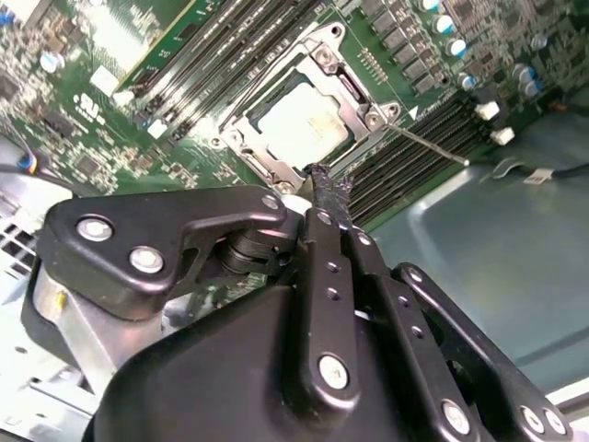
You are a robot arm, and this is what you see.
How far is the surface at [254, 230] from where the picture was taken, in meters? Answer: about 0.106 meters
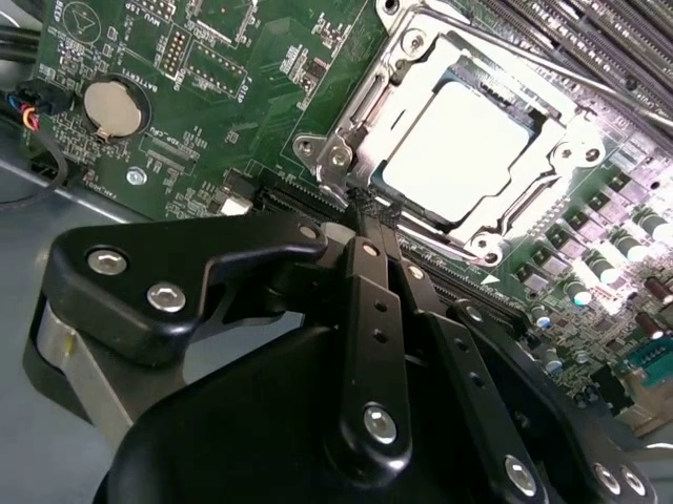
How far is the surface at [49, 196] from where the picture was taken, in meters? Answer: about 0.159 meters
